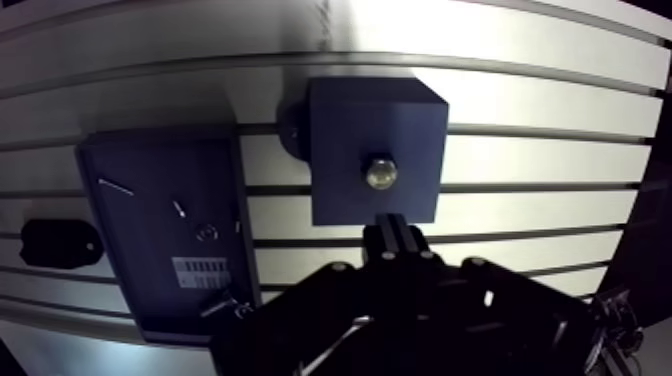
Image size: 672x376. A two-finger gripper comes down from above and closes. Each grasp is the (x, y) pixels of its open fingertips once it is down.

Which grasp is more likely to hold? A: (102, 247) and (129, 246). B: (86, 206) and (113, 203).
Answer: A

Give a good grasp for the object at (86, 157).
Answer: [[91, 242], [138, 244]]

